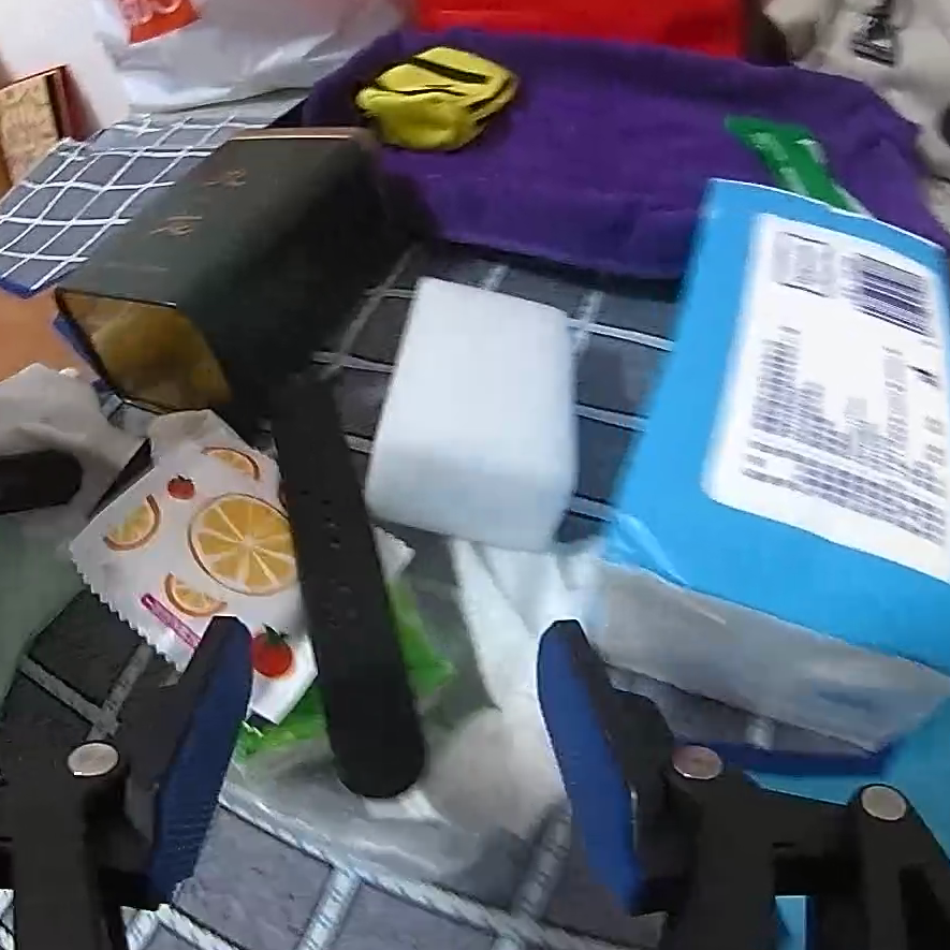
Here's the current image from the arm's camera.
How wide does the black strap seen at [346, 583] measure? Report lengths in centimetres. 2.0
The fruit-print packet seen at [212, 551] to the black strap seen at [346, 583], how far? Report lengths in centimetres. 3.8
